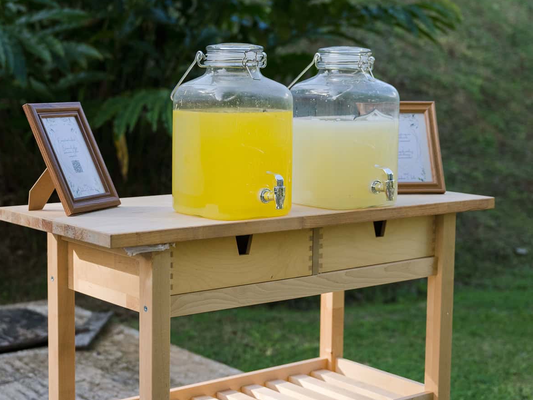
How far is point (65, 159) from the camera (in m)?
1.653
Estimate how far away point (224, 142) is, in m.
1.557
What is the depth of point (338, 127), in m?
1.726
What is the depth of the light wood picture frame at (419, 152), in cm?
194.6
